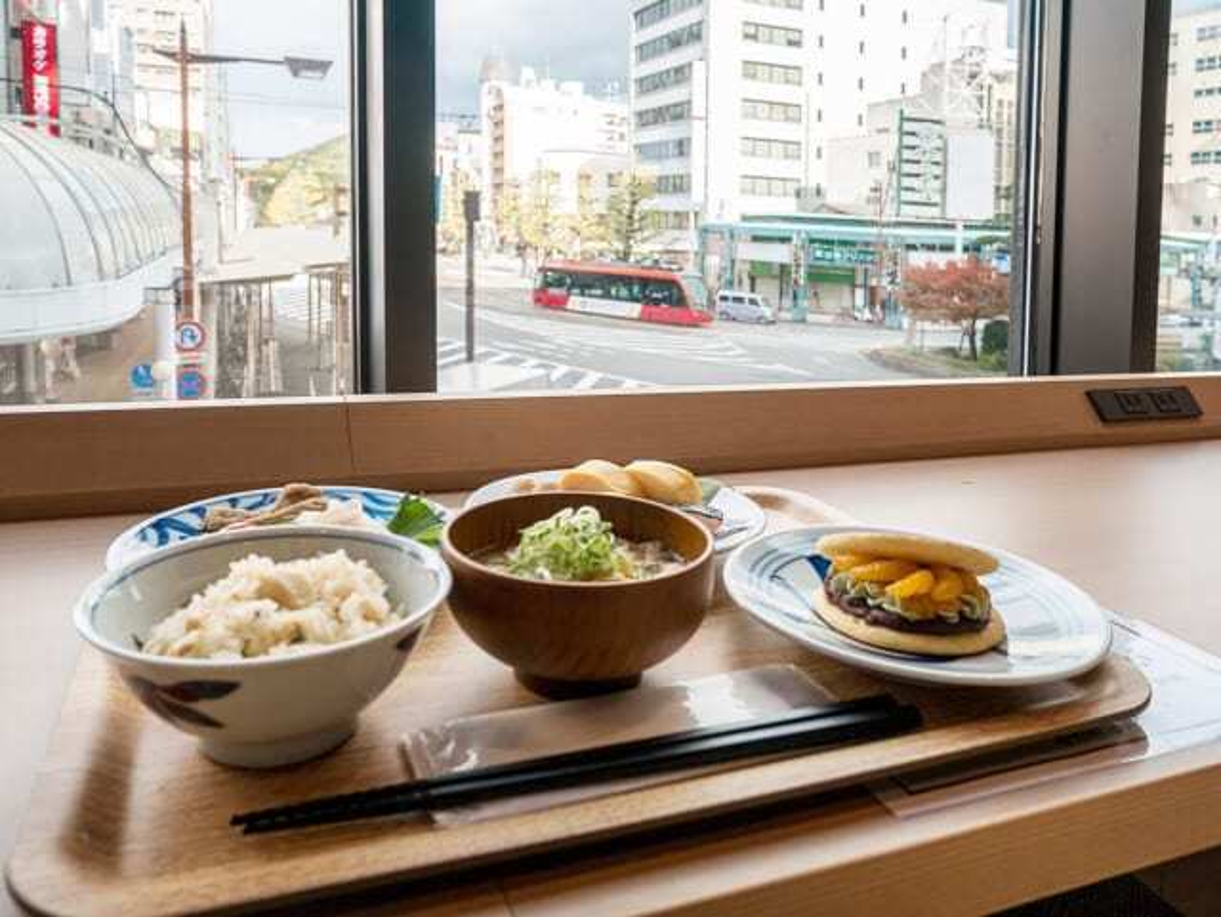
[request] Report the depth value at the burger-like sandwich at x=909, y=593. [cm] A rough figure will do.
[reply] 64 centimetres
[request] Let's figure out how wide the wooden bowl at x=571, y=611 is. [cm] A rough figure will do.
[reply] 10 centimetres
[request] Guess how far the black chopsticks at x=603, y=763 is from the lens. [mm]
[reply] 554 millimetres
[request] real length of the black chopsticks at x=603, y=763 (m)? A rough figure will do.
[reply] 0.25 metres
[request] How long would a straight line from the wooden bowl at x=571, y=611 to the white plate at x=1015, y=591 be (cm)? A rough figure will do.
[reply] 25 centimetres
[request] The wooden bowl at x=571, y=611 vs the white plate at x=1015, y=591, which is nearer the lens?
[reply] the wooden bowl
